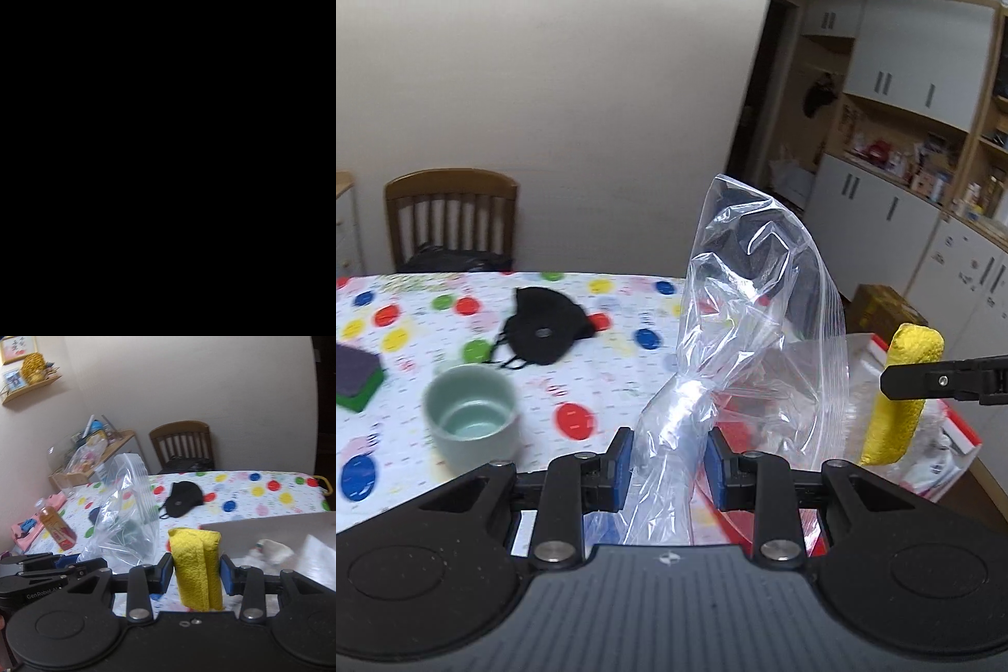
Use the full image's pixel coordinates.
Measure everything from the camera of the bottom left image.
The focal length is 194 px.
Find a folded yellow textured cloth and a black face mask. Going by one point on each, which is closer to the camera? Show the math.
Folded yellow textured cloth: at (197, 564), depth ~ 12.8 cm
Black face mask: at (183, 498), depth ~ 54.6 cm
Comparison: 12.8 < 54.6
Closer to the camera: folded yellow textured cloth
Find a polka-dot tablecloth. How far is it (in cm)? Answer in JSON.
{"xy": [266, 494], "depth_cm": 51.2}
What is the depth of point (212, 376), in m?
0.94
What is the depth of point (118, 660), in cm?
3.6
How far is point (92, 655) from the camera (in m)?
0.03
